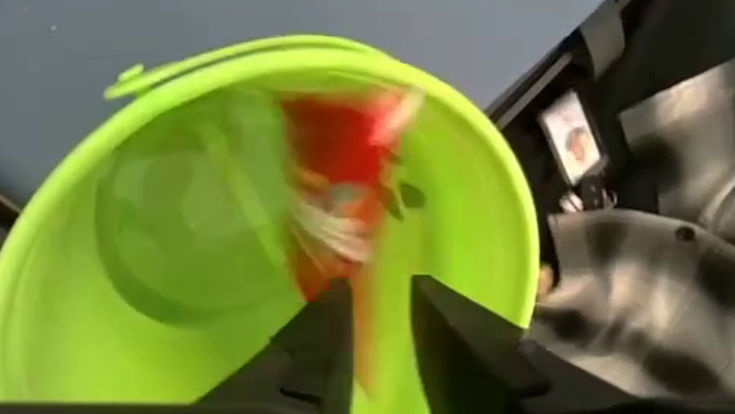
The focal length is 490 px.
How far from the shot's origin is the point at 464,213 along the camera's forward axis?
17.1 cm

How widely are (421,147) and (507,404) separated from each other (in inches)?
4.65

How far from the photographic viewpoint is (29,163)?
180 mm

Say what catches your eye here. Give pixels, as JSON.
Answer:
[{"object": "red candy", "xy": [335, 212]}, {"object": "plaid shirt", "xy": [707, 242]}]

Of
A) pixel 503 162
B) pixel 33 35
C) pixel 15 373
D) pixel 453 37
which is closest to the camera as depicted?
pixel 15 373

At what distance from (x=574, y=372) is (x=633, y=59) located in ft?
0.95

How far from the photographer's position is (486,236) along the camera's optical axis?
16.4 centimetres

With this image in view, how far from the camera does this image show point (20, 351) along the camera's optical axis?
0.10 meters

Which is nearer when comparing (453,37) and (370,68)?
(370,68)

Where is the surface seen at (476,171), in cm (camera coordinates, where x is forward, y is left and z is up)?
(14.9, -3.2, 1.1)

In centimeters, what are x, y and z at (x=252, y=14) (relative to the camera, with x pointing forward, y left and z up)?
(19.9, 4.7, 7.9)

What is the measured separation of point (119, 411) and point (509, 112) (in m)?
0.27

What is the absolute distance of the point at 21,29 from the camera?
0.17 metres

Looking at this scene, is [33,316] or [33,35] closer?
[33,316]

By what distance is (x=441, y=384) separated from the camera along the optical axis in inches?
3.28

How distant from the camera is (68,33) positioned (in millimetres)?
172

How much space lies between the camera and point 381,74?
0.11 meters
